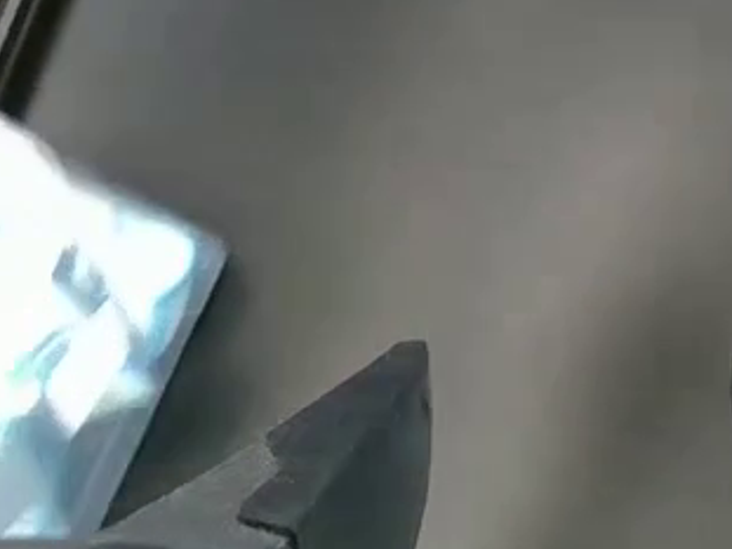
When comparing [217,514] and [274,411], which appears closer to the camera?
[217,514]

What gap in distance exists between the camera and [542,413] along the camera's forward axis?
0.344 meters

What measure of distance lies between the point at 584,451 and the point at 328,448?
28.8 cm

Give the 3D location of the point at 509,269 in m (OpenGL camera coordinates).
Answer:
(0.068, 0.002, -0.354)

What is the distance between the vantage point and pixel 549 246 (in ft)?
1.143

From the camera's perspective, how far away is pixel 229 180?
16.02 inches

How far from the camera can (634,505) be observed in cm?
32.8

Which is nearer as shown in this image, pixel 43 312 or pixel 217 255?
pixel 43 312

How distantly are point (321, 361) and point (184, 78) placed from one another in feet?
0.546

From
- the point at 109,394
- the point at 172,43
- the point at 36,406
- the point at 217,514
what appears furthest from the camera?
the point at 172,43

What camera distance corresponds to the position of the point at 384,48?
0.384m

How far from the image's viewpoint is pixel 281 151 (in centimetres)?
39.8

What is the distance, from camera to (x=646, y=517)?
326 mm

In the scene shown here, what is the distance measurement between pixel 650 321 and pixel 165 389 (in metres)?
0.243

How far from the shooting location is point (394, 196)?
376mm

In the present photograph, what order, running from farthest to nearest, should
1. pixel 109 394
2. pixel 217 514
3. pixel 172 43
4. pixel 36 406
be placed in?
pixel 172 43 → pixel 109 394 → pixel 36 406 → pixel 217 514

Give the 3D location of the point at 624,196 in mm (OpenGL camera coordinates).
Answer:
(119, 36, -338)

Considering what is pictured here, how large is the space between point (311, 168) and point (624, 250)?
160 millimetres

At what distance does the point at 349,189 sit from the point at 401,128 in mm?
40

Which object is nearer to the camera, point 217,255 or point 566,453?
point 566,453

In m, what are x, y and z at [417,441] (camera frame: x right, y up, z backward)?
(0.007, -0.022, -0.100)

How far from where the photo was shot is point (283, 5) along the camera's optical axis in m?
0.405

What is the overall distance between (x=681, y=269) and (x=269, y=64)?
231 millimetres
